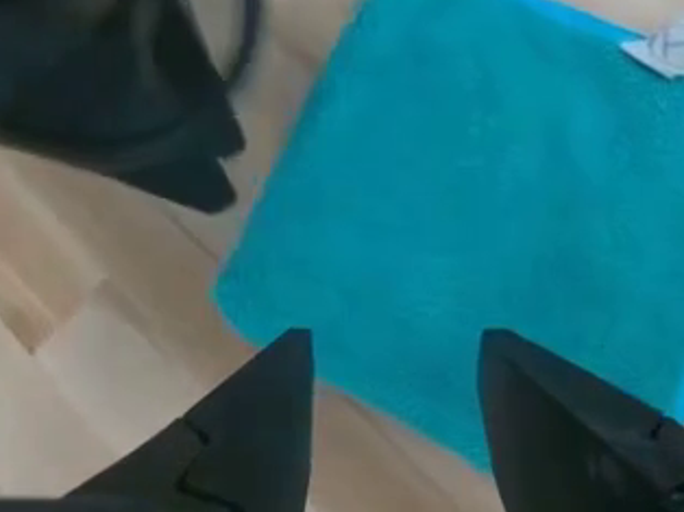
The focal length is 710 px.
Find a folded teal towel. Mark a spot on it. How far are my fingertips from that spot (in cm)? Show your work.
Where the fingertips would meet: pixel (398, 354), depth: about 10.9 cm
Folded teal towel: pixel (504, 229), depth: about 24.7 cm
Ahead = object depth - fingertip depth = 24.7 - 10.9 = 13.8 cm
Right of the fingertips: about 5.0 cm
Down from the fingertips: about -2.0 cm
Straight-line distance = sqrt(ahead^2 + right^2 + down^2) = sqrt(13.8^2 + 5.0^2 + (-2.0)^2) = 14.8 cm
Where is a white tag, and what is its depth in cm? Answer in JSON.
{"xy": [676, 44], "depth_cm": 24.8}
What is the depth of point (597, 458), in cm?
6.8
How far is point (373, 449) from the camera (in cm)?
24.9
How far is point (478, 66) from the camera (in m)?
0.26
